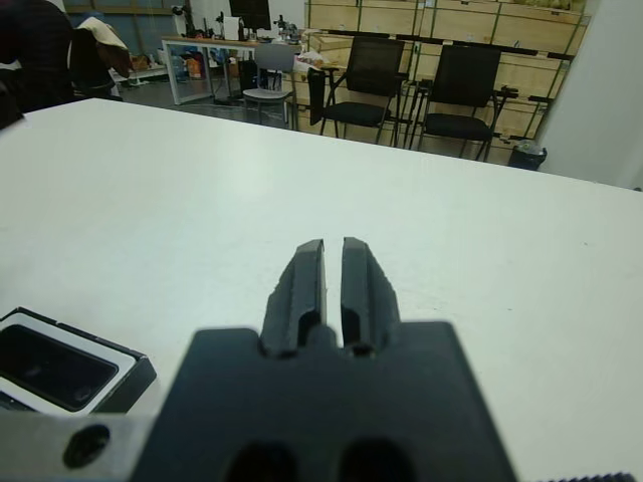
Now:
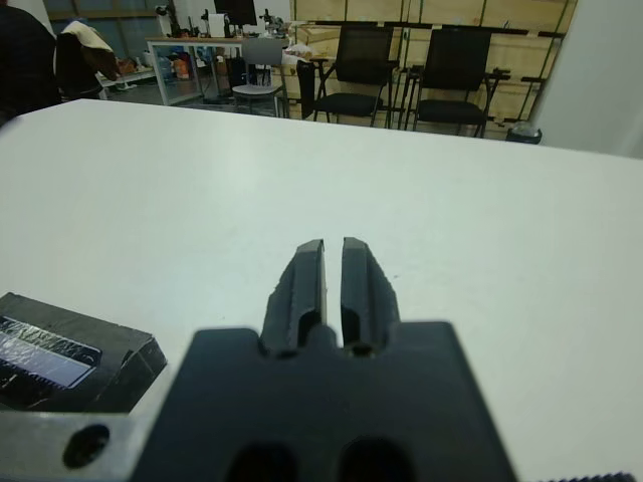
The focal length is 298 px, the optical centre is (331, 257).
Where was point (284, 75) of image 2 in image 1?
[295, 81]
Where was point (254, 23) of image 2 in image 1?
[268, 28]
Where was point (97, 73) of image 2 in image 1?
[110, 69]
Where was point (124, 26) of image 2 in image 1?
[139, 23]
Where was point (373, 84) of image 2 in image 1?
[382, 95]
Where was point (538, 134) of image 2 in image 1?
[543, 152]
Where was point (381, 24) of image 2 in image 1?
[393, 37]
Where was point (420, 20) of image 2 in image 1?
[431, 35]
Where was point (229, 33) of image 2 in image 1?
[243, 36]
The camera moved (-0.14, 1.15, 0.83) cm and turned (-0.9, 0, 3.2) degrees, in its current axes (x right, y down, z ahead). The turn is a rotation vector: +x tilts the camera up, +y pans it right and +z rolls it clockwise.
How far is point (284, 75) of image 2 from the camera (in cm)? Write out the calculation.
Same point in image 1: (295, 81)
Lens distortion: small
With the camera's turn undone = (295, 81) rotated by (0.9, 0, -3.2) degrees = (285, 77)
Shift in y = 77 − 75 = 2 px, too small to triangulate
Estimated depth ≈ 245.1 cm
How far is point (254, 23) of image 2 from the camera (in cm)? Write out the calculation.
Same point in image 1: (268, 28)
Lens distortion: small
With the camera's turn undone = (268, 28) rotated by (0.9, 0, -3.2) degrees = (254, 24)
Shift in y = 24 − 23 = 1 px, too small to triangulate
Estimated depth ≈ 308.3 cm
